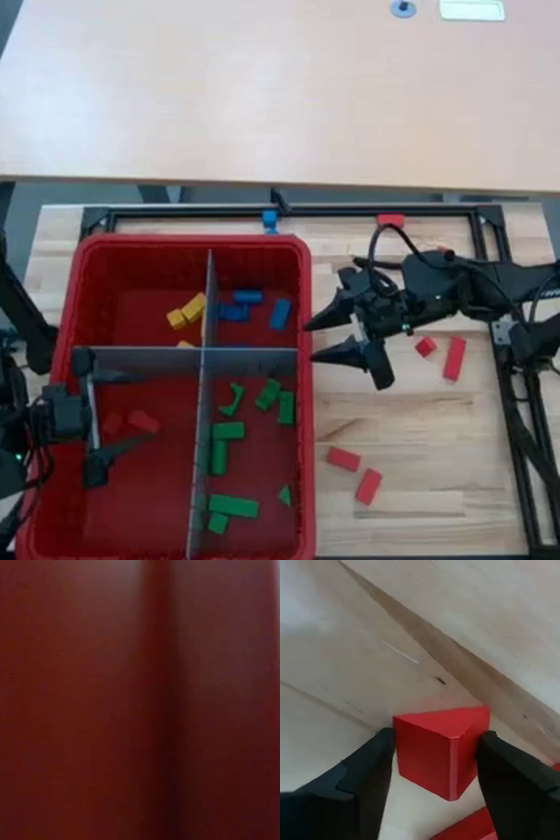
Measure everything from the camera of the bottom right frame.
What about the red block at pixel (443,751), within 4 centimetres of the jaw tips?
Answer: yes
